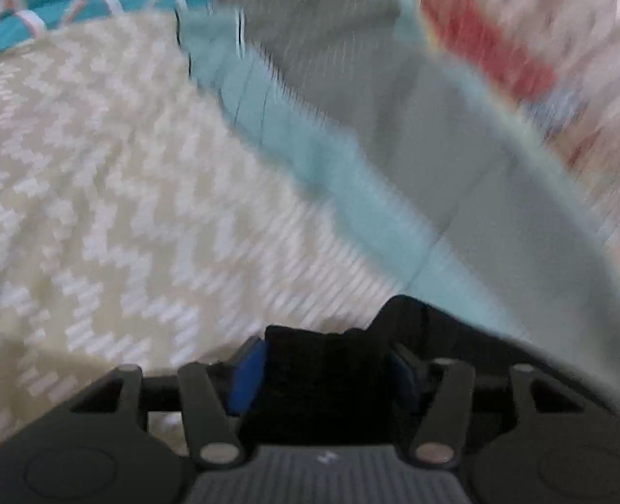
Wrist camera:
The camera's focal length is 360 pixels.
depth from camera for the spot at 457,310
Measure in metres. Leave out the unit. 0.301
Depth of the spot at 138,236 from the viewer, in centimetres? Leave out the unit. 19.4
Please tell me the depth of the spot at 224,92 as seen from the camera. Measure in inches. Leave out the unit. 12.4
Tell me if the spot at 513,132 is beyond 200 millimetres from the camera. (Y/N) Y.
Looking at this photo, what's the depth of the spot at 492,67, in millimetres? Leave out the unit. 620
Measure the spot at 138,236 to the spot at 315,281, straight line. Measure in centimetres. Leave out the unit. 11.5
